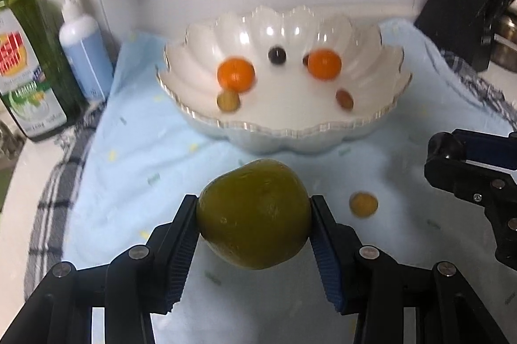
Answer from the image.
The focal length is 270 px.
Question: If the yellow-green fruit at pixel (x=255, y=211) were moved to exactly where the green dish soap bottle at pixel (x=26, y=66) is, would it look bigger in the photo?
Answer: no

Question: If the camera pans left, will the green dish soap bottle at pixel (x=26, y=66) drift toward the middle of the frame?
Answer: yes

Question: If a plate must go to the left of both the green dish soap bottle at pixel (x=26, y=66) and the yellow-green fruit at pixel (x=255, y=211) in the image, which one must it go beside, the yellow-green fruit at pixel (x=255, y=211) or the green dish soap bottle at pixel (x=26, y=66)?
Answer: the green dish soap bottle

